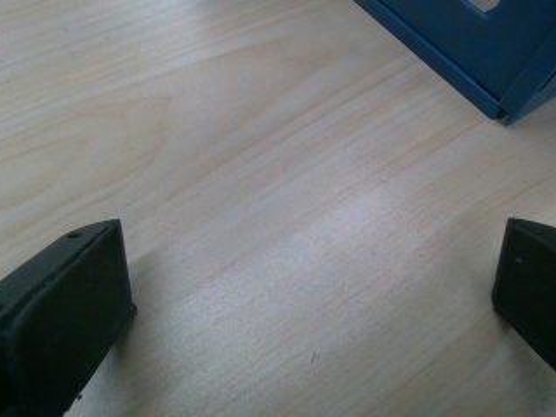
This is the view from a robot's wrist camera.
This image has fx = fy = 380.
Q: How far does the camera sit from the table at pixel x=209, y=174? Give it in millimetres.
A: Approximately 113 millimetres
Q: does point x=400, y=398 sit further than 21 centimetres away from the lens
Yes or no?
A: No
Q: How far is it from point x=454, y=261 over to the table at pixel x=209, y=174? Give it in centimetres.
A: Approximately 7.3 centimetres
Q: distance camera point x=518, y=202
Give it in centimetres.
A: Approximately 11.0 centimetres
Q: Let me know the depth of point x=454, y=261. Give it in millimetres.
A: Approximately 101 millimetres
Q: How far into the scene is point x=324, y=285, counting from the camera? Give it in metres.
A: Approximately 0.098 metres
